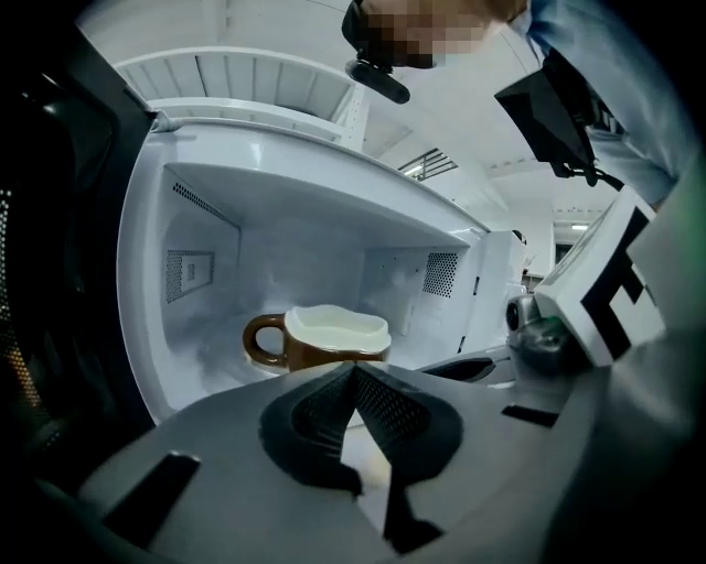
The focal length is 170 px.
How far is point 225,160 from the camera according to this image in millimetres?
70

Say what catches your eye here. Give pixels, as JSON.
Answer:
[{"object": "brown cup", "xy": [330, 337]}]

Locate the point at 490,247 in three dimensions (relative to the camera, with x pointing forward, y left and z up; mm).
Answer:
(175, -175, 44)

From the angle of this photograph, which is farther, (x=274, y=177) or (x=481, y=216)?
(x=481, y=216)

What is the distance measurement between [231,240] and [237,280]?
8.1cm

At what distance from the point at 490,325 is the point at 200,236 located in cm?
37.9

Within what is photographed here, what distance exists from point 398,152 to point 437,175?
4.607ft

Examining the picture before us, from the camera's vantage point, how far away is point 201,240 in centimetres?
16.8

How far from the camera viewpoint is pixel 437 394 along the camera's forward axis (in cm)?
5.9

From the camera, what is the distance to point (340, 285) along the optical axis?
1.277 ft

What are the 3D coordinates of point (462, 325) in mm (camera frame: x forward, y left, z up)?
(184, -138, -56)

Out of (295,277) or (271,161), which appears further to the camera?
(295,277)

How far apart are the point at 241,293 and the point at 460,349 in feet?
1.273

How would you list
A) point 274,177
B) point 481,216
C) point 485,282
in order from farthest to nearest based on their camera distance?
1. point 481,216
2. point 485,282
3. point 274,177

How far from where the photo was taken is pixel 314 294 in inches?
14.65

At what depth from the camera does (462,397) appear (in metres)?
0.055

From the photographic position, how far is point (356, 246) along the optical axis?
15.03 inches

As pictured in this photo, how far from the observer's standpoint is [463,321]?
18.4 centimetres
